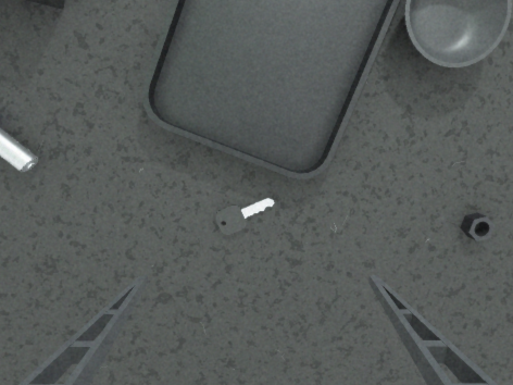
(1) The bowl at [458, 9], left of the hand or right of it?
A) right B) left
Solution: A
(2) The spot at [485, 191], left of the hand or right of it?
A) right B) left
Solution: A
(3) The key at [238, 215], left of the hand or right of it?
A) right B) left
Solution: B
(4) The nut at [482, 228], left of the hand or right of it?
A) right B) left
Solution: A
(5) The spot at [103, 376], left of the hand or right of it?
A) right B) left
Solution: B
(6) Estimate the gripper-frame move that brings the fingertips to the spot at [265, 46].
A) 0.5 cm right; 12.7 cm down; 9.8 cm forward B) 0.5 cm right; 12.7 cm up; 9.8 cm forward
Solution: B
